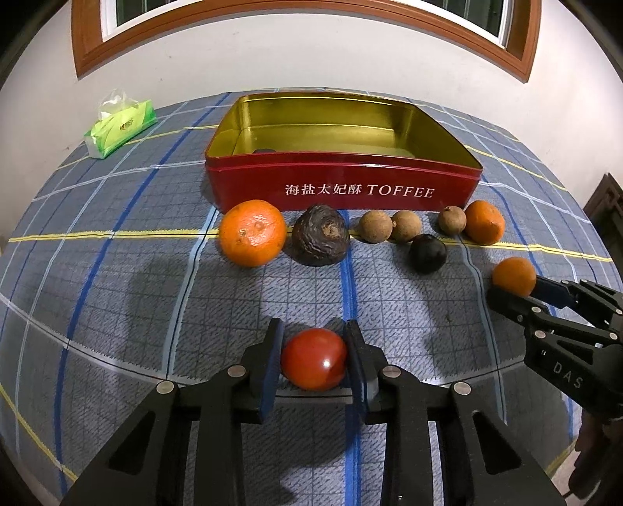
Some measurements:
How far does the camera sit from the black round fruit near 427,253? Approx. 0.144 meters.
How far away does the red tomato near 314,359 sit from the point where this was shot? Approx. 0.096 meters.
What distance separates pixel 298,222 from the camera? Approx. 0.143 meters.
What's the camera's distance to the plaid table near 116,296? Approx. 0.131 meters.
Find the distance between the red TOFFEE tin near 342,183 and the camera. Approx. 0.166 meters.
